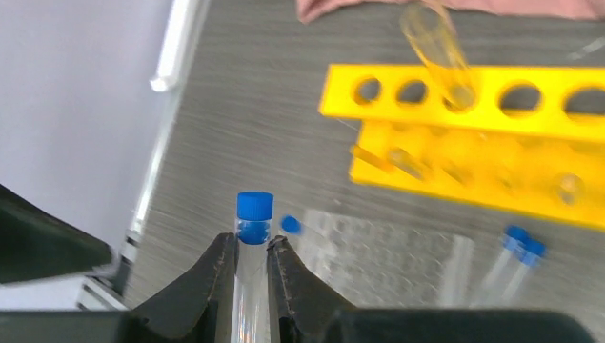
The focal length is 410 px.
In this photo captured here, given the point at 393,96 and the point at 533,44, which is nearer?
the point at 393,96

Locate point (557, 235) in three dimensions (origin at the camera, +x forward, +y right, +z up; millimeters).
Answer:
(306, 178, -46)

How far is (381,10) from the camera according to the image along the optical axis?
1.361ft

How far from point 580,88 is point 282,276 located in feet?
0.717

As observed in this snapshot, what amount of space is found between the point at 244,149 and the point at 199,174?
0.074m

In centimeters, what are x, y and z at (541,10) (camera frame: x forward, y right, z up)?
(34.0, 18.0, 12.2)

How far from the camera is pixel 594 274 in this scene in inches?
11.47

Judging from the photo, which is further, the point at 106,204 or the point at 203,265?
the point at 106,204

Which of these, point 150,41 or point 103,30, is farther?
point 150,41

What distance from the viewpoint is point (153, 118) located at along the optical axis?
611 mm

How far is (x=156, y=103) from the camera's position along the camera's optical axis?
597 millimetres

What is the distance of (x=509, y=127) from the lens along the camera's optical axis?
25.1 cm

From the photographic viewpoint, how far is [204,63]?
1.761ft

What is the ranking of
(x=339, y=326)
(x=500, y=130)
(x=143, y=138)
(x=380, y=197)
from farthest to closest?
(x=143, y=138), (x=380, y=197), (x=500, y=130), (x=339, y=326)

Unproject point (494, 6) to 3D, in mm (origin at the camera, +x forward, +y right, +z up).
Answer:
(355, 152, 132)

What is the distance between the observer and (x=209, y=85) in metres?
0.524

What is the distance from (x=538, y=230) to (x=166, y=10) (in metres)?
0.544

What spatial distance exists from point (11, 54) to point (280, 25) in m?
0.314

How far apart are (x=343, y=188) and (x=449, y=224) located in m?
0.100

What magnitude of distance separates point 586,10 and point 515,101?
0.075m

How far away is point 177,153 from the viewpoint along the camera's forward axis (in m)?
0.531

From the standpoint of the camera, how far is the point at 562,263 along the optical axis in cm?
30.1

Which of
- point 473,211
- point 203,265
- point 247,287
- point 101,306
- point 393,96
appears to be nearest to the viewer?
point 203,265
